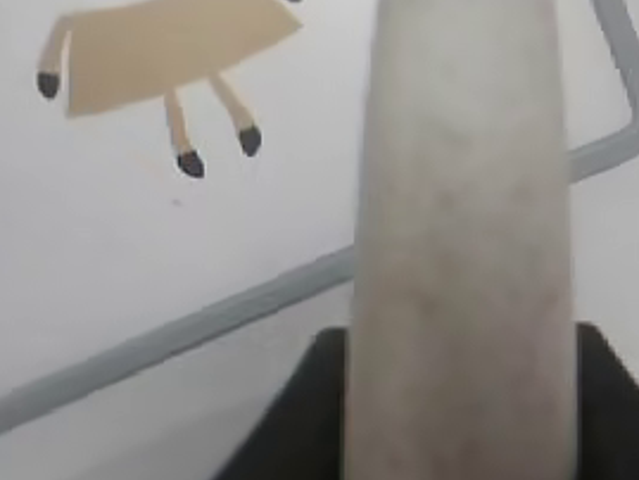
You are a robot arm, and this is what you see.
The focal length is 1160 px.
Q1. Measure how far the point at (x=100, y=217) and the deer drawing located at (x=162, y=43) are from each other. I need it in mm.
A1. 46

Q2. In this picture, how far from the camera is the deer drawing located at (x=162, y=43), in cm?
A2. 29.5

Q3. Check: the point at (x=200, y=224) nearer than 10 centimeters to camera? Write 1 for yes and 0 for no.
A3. 0

